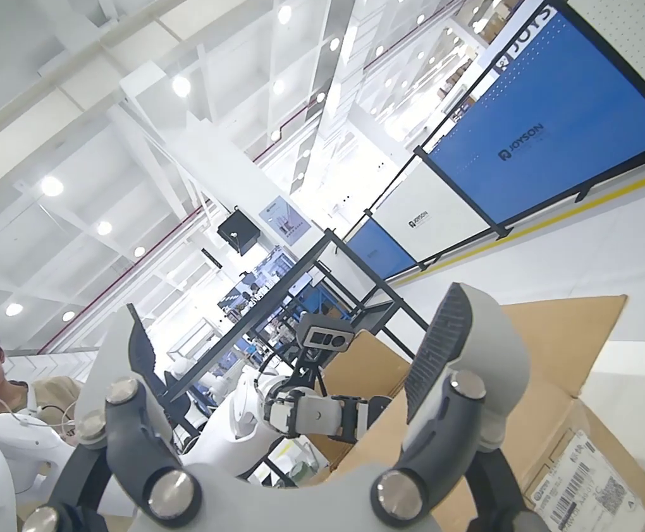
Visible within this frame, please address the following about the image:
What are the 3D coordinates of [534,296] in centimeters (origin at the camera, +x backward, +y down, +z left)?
(-183.7, 19.0, -122.8)

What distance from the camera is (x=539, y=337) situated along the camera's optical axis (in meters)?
0.362

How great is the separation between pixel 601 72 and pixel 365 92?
17.000ft

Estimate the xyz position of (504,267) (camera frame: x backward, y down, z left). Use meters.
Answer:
(-2.415, 0.029, -1.381)

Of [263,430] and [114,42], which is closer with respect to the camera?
[263,430]

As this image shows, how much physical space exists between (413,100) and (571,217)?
16.856 ft

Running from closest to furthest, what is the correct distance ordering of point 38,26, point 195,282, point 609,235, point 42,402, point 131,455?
point 131,455, point 42,402, point 609,235, point 38,26, point 195,282

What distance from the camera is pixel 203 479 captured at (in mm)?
61

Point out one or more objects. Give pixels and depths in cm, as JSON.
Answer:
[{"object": "white shipping label", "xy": [581, 496], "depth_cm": 24.7}]

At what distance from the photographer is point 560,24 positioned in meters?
1.662

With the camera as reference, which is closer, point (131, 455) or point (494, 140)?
point (131, 455)

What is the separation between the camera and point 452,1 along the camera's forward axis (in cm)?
608.6

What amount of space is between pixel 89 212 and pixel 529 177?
19.723 ft

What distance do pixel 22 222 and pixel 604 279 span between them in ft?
20.667

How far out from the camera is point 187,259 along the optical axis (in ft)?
19.921

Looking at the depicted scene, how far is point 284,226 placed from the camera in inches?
159.04

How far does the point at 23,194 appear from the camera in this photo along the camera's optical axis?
148.77 inches

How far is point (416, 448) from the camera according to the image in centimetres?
6.6
